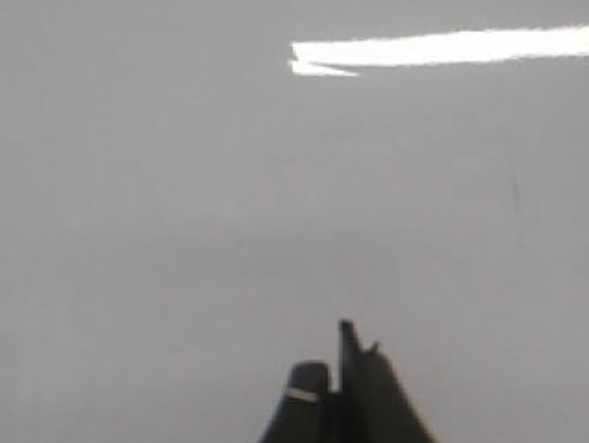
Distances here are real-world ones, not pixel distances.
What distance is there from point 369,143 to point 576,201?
8.0cm

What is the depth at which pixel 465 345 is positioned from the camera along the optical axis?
0.348m

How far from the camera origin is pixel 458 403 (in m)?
0.352

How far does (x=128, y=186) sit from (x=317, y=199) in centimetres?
7.3

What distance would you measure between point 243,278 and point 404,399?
251mm

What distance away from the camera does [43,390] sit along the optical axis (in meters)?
0.365

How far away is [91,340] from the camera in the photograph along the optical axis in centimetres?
36.1

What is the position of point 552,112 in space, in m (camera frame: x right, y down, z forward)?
(0.096, -0.041, 0.335)

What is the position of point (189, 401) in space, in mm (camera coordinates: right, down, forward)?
(-41, 70, 361)

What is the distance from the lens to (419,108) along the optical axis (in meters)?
0.339

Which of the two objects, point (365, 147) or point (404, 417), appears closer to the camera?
point (404, 417)

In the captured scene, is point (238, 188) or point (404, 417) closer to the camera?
point (404, 417)

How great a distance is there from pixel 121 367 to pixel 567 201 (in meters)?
0.183

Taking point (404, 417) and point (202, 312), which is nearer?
point (404, 417)

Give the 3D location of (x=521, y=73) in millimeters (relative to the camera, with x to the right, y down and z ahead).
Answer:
(84, -55, 335)

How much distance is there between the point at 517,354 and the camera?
0.347m

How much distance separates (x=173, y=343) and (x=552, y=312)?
0.146 metres

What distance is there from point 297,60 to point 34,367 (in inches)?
6.20

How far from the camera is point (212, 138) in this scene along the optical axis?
0.347 metres

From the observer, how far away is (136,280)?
356 millimetres

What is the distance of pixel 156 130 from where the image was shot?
0.349m
